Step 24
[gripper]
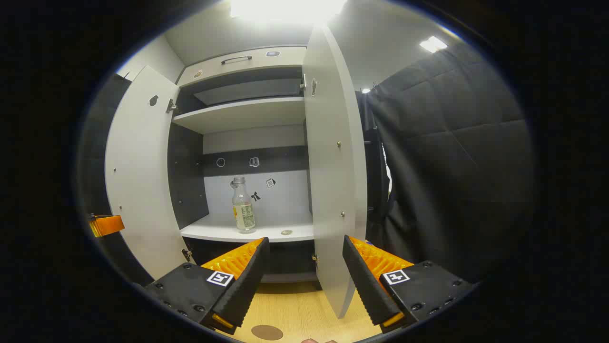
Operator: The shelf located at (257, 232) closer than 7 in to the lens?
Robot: no
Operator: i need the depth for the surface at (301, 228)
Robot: 18.9 in
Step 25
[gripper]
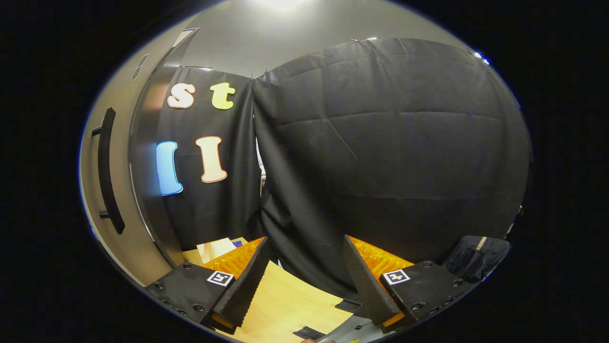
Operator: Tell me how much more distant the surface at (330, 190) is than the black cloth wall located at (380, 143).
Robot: 6.7 in
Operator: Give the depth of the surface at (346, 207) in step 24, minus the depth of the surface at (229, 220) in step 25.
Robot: -26.9 in
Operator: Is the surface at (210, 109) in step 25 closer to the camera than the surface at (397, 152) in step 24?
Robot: yes
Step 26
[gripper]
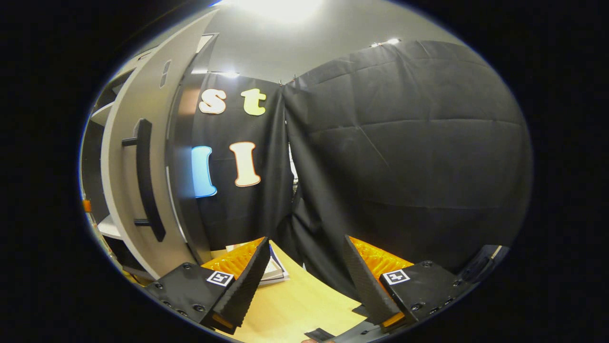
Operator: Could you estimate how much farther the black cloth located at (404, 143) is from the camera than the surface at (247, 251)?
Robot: 14.6 in
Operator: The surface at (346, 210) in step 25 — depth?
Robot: 25.8 in
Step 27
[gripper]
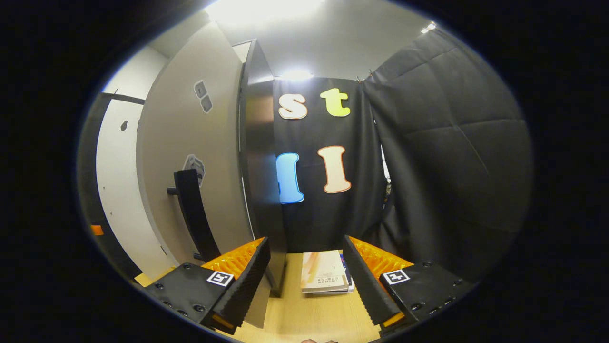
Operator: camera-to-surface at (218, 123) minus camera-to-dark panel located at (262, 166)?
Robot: -7.9 in
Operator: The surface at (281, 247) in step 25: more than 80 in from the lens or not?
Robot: no
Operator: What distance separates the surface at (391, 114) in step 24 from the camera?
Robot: 33.7 in
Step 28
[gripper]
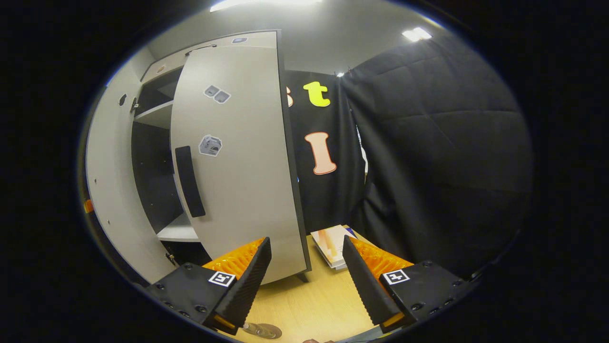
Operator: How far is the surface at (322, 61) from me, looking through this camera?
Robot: 39.8 in
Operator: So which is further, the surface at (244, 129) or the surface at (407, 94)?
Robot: the surface at (407, 94)
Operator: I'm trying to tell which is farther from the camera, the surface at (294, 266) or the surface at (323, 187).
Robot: the surface at (323, 187)
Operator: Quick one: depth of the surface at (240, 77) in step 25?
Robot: 35.1 in
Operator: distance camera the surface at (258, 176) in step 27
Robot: 15.3 in
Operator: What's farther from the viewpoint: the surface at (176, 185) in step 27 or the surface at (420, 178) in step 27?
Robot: the surface at (420, 178) in step 27
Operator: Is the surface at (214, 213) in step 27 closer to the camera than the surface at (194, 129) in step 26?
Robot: yes
